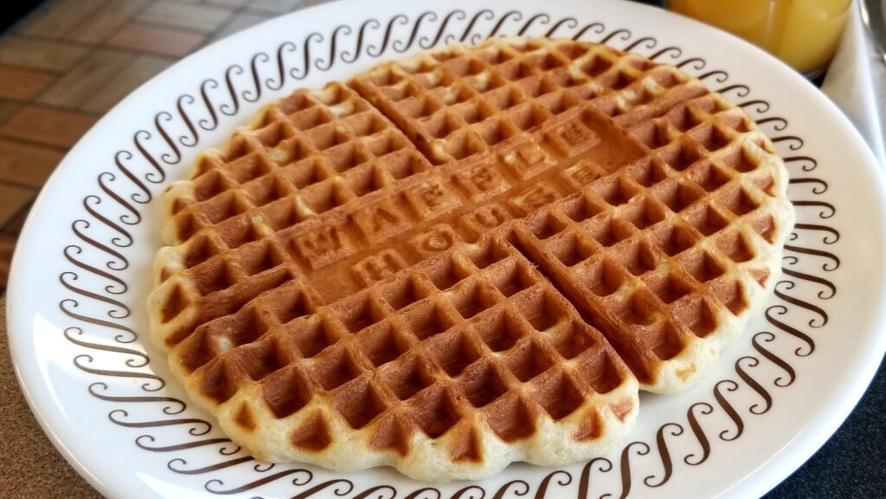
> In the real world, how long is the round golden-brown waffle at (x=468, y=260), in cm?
close to 18.0 cm
